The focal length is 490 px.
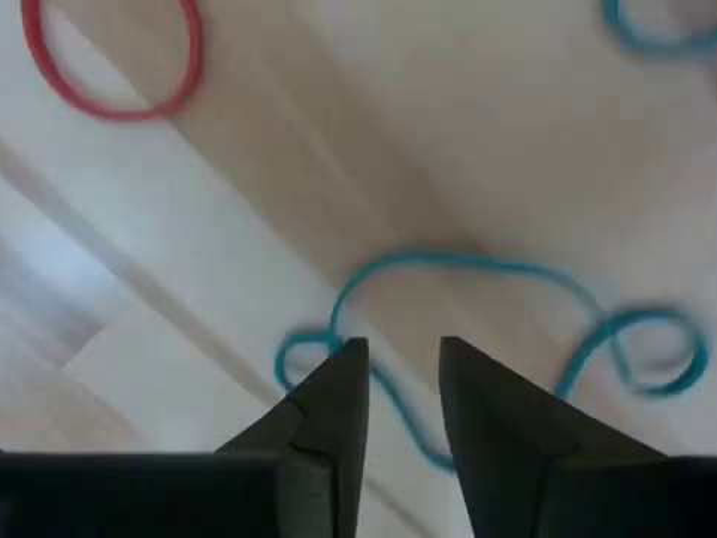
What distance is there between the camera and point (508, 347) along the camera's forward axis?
12.9 cm

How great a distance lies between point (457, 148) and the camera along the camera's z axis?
10.6 cm

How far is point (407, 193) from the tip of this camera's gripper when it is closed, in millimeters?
37

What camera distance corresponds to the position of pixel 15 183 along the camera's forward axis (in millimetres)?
123

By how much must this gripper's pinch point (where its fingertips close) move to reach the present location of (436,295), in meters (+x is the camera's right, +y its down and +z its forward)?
(0.009, -0.013, 0.015)

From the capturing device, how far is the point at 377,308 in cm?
12.8

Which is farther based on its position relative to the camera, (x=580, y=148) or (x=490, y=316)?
(x=490, y=316)

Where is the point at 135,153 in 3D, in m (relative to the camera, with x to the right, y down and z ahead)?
(-0.053, -0.027, 0.115)

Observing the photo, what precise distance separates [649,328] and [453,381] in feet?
0.202

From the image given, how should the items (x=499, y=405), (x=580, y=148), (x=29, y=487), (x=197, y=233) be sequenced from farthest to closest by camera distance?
(x=197, y=233) → (x=580, y=148) → (x=499, y=405) → (x=29, y=487)

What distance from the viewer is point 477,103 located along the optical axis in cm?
10.1

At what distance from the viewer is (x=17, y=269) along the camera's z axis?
0.445ft

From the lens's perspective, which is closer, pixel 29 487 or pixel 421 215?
pixel 29 487

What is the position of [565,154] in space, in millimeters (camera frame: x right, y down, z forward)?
(44, -24, 104)

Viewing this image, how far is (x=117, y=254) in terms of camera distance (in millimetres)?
129

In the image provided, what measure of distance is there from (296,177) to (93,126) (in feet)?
0.161

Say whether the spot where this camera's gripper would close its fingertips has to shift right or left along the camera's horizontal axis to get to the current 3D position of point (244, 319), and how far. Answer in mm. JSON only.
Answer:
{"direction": "left", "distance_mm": 42}

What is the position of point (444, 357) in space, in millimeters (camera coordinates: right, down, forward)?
(18, 18, 101)

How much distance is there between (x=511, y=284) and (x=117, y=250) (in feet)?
0.336

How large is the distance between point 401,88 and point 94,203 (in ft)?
0.267

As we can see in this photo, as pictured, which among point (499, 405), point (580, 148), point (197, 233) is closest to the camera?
point (499, 405)

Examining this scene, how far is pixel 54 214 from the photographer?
12.6 cm

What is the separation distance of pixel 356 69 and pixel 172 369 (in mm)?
102

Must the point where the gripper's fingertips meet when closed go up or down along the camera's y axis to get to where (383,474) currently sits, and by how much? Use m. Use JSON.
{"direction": "down", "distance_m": 0.048}

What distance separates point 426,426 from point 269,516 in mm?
116

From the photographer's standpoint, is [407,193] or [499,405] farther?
[407,193]

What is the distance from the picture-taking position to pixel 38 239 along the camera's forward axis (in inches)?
5.12
